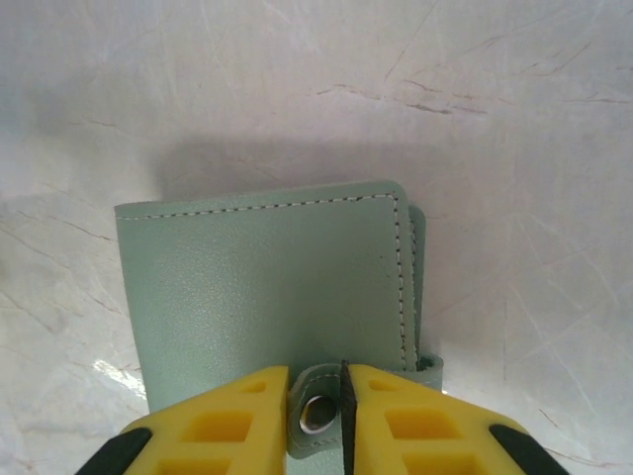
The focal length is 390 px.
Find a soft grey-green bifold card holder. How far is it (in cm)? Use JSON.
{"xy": [300, 279], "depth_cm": 8.9}
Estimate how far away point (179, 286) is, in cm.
9.4
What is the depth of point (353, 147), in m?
0.10
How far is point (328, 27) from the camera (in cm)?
9.2
